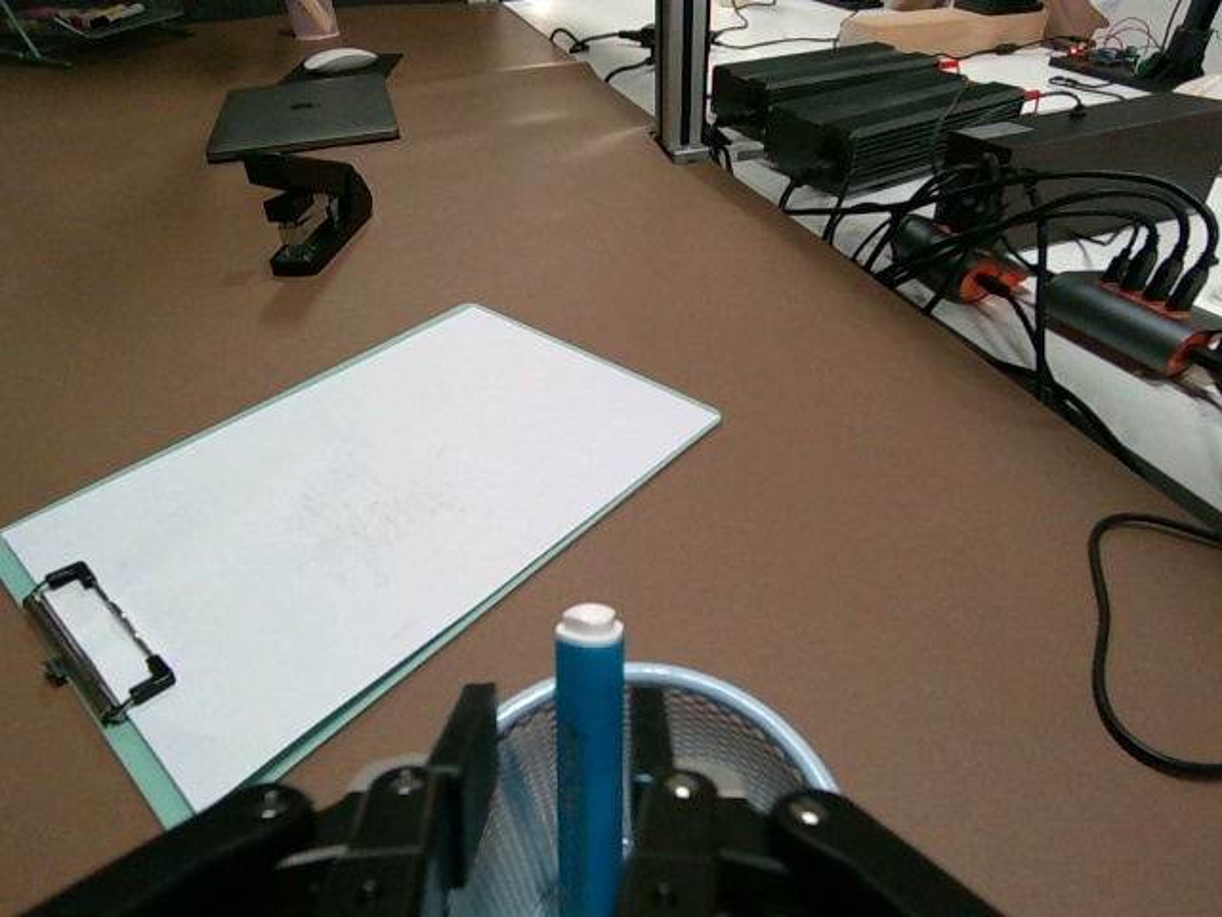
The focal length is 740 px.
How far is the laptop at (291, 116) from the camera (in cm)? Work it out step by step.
Real span ~ 21.1 cm
Edge pixels: (214, 127), (390, 103)
Span in pixels = sqrt((390 - 214)**2 + (127 - 103)**2) = 178 px
Depth = focal length * real span / span in pixels = 740 * 21.1 / 178 = 87.7 cm
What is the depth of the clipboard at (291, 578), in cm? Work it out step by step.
Real span ~ 31.2 cm
Edge pixels: (74, 685), (675, 392)
Span in pixels = sqrt((675 - 74)**2 + (685 - 392)**2) = 669 px
Depth = focal length * real span / span in pixels = 740 * 31.2 / 669 = 34.5 cm
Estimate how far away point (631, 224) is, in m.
0.636
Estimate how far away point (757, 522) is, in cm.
34.9
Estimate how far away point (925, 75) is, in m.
0.800
